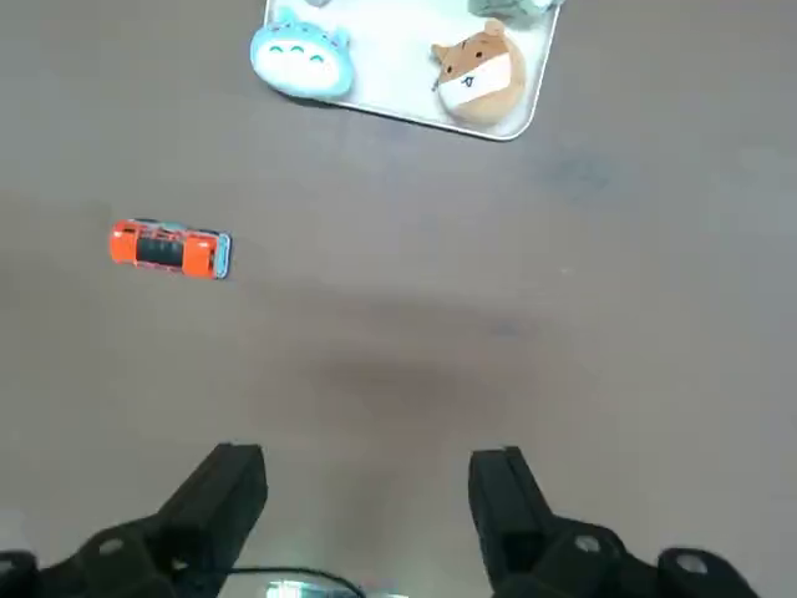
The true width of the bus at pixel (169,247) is 5.0 cm.
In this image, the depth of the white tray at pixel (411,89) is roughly 53.4 cm.
